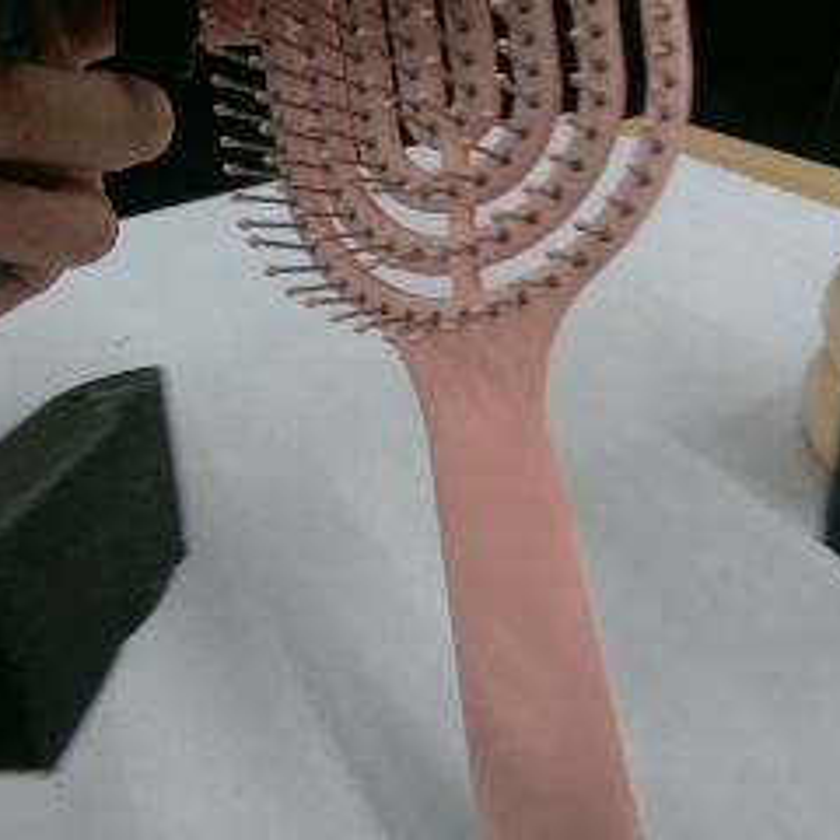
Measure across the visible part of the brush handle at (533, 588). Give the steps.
Actual size ≈ 2.2 cm
Opposite edges: (454, 603), (582, 580)
Apparent size = √((582 - 454)² + (603 - 580)²) = 130 px
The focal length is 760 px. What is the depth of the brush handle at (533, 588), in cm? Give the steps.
Depth = focal length · actual size / apparent size = 760 · 2.2 / 130 = 12.9 cm
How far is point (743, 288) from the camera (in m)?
0.355
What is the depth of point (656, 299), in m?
0.353
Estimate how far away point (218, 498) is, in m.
0.262
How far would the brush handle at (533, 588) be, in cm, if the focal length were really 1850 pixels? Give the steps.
Depth = focal length · actual size / apparent size = 1850 · 2.2 / 130 = 31.3 cm
